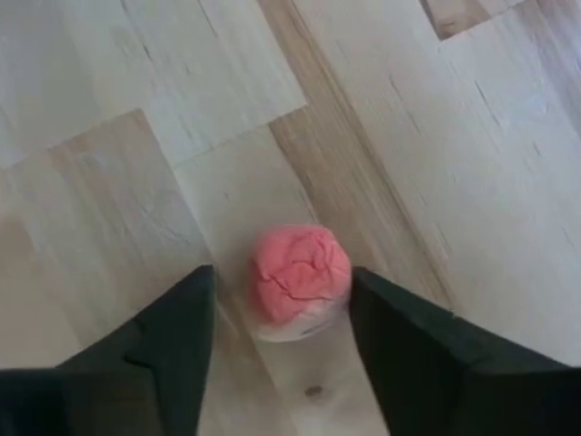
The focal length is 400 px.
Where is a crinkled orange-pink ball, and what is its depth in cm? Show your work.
Pixel: (301, 268)
Opposite edges: (254, 277), (350, 272)
Apparent size = √((350 − 254)² + (277 − 272)²) = 96 px
True size ≈ 2.4 cm
Depth = focal length × true size / apparent size = 400 × 2.4 / 96 = 10.0 cm
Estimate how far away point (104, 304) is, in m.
0.110
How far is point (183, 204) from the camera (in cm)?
11.1
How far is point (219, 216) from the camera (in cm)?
11.1
